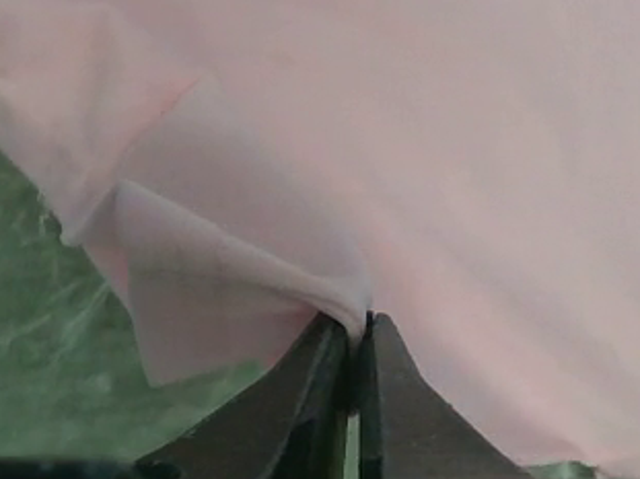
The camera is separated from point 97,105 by 0.274m.
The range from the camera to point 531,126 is 0.366m.
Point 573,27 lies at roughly 0.366m from the camera.
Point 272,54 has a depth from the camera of 0.307m.
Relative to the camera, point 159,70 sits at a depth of 0.286m.
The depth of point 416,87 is 0.336m.
